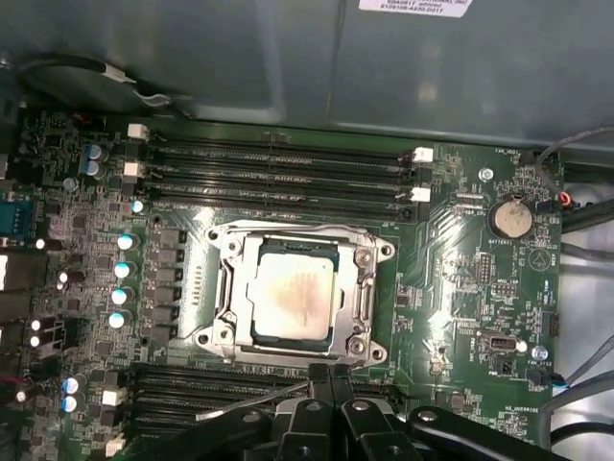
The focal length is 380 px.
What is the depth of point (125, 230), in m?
0.208
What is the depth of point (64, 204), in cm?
20.8
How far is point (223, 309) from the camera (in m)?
0.200
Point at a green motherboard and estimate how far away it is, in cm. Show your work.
Pixel: (463, 322)
Opposite edges: (36, 286), (556, 288)
Size in pixels = √((556 - 36)² + (288 - 286)²) = 520 px
Physical size ≈ 28.3 cm
Depth = focal length · physical size / size in pixels = 380 · 28.3 / 520 = 20.7 cm
